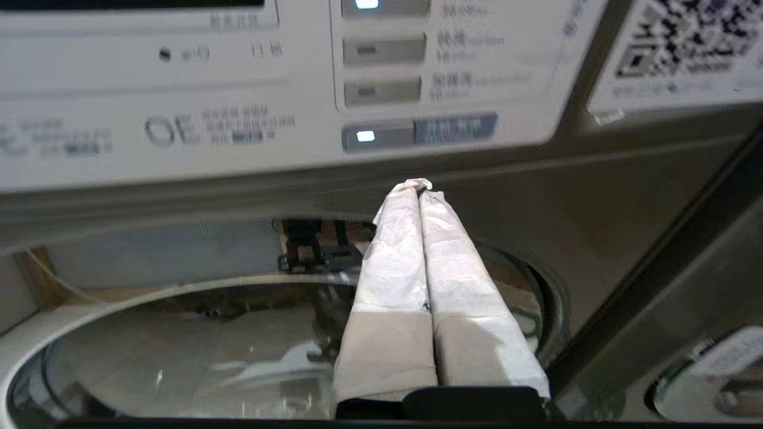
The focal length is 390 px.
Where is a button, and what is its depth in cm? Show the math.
Pixel: (366, 52)
Opposite edges: (344, 53), (425, 48)
Size in pixels = √((425 − 344)² + (53 − 48)²) = 81 px
True size ≈ 2.6 cm
Depth = focal length × true size / size in pixels = 390 × 2.6 / 81 = 12.5 cm
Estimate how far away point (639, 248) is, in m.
0.285
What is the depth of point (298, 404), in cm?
35.3
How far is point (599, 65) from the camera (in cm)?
15.4
